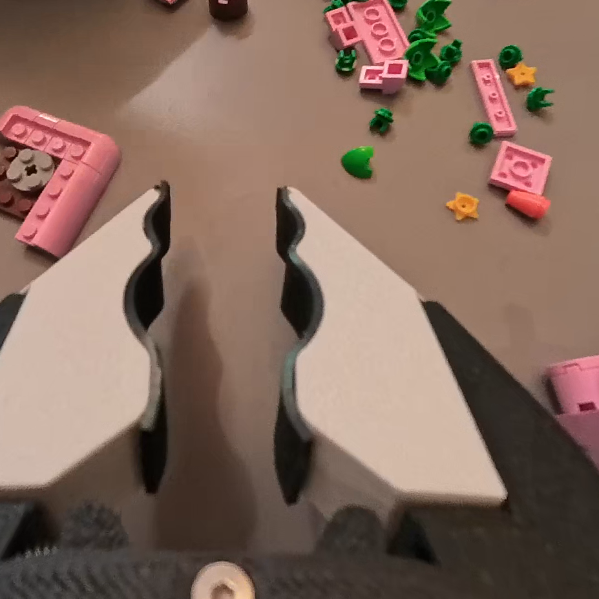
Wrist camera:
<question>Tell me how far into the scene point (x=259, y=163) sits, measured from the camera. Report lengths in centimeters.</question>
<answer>Around 17.9 cm</answer>
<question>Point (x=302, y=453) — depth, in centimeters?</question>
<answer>Around 7.7 cm</answer>
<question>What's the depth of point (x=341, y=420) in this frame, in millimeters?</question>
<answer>Around 76 mm</answer>
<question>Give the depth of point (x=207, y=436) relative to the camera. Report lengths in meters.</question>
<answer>Around 0.153 m</answer>
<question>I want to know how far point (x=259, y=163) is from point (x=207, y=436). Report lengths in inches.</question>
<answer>Around 3.6 in</answer>
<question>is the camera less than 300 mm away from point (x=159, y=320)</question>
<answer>Yes</answer>
